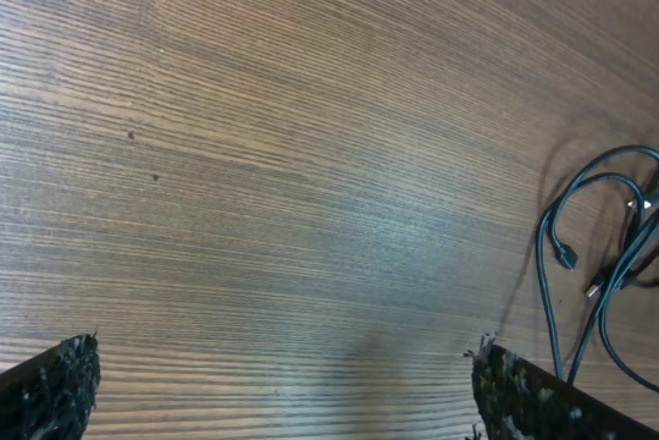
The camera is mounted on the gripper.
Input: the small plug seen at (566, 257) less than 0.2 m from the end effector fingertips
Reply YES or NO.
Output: NO
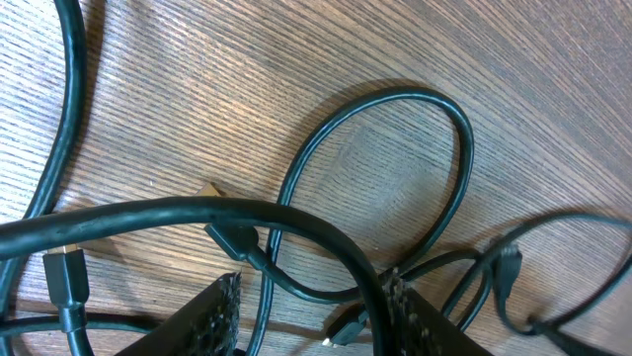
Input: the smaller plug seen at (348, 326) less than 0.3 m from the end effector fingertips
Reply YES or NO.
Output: YES
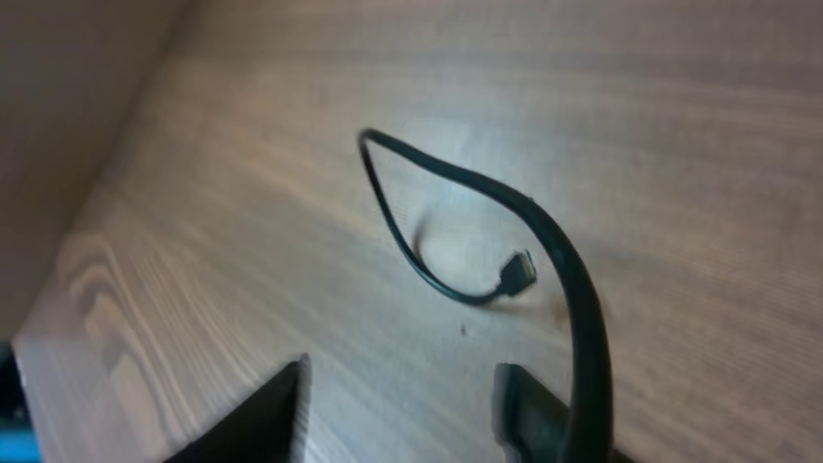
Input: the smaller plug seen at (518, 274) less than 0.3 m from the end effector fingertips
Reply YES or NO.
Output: YES
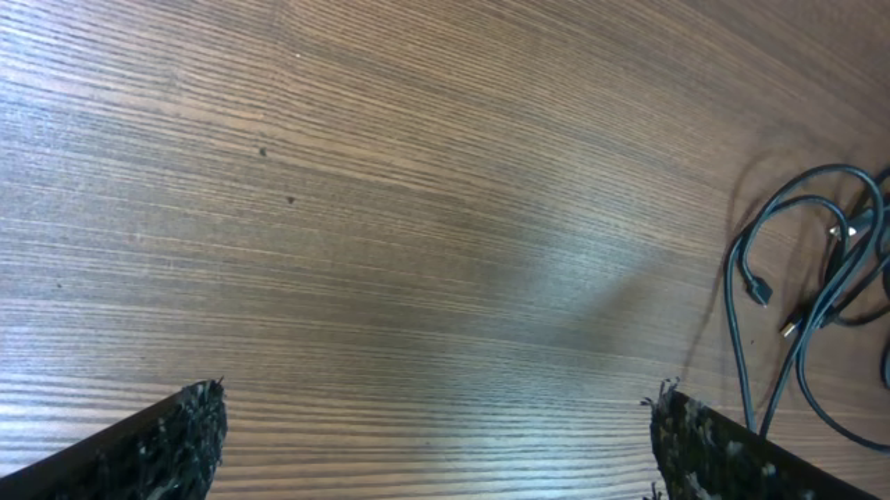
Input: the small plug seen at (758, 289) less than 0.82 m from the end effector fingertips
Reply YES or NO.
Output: YES
